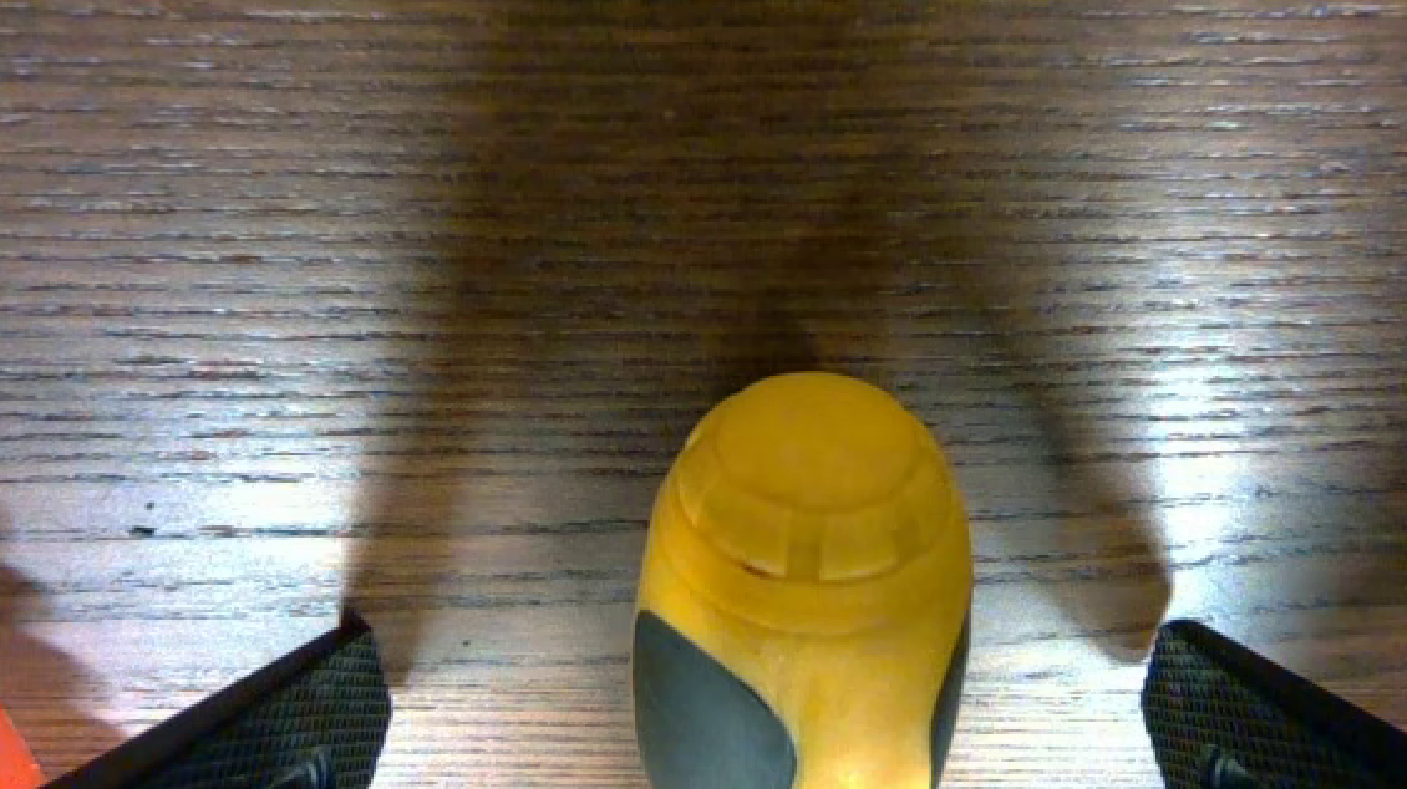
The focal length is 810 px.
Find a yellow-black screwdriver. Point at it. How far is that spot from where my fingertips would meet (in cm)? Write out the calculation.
Where the fingertips would meet: pixel (764, 668), depth ≈ 9.5 cm
Yellow-black screwdriver: pixel (800, 650), depth ≈ 5.7 cm
Ahead = object depth - fingertip depth = 5.7 - 9.5 = -3.8 cm
Right of the fingertips ≈ 0.3 cm
Down from the fingertips ≈ -1.5 cm
Straight-line distance = √(ahead² + right² + down²) = √((-3.8)² + 0.3² + (-1.5)²) = 4.1 cm
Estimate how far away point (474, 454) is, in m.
0.08
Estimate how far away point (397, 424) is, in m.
0.08
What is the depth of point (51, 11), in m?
0.06
